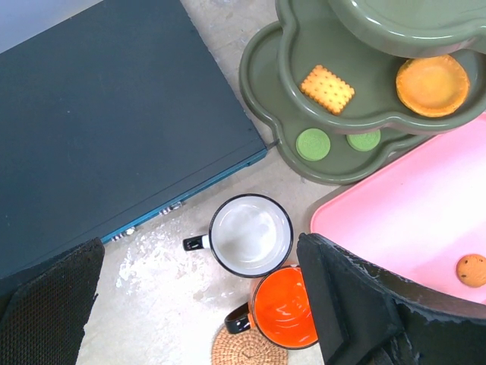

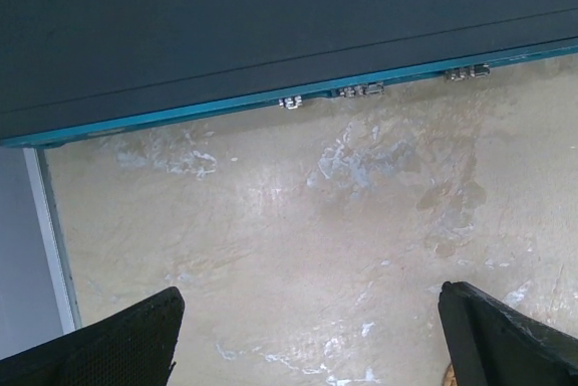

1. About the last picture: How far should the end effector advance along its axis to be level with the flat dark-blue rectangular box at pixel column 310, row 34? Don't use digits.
Seventeen centimetres.
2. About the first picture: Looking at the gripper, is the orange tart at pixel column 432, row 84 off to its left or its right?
Right.
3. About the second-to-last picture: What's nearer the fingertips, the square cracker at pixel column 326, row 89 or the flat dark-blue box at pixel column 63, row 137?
The square cracker.
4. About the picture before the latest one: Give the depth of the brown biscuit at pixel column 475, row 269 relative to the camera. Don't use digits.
Forty-two centimetres.
